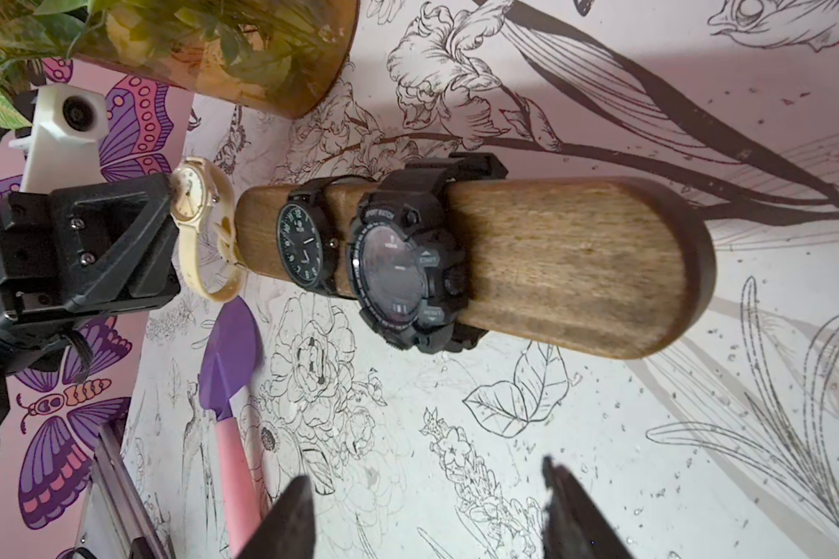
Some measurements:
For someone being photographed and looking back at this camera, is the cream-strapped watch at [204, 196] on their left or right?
right
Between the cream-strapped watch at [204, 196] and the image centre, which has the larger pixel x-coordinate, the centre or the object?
the centre
